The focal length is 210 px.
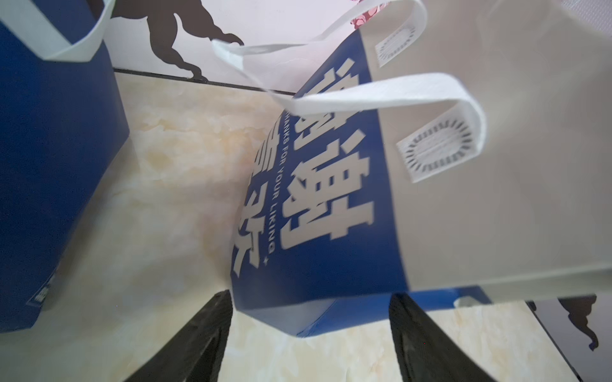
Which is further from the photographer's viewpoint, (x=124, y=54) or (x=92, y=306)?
(x=124, y=54)

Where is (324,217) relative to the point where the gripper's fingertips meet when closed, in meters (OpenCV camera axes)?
(0.009, -0.033, 0.022)

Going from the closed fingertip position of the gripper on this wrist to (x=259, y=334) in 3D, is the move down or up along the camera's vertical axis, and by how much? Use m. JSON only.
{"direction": "down", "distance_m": 0.086}

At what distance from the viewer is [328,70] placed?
0.180 meters

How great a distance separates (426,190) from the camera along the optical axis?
0.082 metres

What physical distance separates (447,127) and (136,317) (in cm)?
24.9

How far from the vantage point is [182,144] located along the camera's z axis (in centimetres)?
27.2

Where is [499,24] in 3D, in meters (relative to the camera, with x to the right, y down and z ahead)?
(0.074, -0.058, 0.083)

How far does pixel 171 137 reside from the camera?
270mm

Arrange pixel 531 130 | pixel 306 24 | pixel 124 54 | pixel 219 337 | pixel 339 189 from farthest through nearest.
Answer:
pixel 306 24
pixel 124 54
pixel 339 189
pixel 219 337
pixel 531 130

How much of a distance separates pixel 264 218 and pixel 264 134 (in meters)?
0.202

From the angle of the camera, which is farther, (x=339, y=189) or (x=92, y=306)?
(x=92, y=306)

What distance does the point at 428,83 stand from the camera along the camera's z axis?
0.255 feet

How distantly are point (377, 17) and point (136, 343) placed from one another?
0.295 meters

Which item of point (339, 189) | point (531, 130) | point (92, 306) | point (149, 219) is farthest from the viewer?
point (149, 219)

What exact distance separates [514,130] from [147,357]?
26.0 cm

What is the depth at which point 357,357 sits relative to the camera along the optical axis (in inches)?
9.21

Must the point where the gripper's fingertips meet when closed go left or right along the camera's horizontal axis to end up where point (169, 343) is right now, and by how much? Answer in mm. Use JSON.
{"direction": "left", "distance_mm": 42}

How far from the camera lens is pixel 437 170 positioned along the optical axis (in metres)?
0.081

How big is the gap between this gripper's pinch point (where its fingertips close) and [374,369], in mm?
211

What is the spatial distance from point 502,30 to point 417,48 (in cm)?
3.8

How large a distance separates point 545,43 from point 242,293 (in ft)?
0.694

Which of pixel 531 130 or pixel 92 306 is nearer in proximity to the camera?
pixel 531 130

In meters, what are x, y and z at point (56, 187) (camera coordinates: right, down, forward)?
(-0.165, 0.003, 0.140)

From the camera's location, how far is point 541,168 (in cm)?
6.1

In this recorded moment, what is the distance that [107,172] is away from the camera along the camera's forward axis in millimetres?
220

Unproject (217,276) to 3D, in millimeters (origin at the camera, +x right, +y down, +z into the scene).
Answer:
(-92, 87, 216)
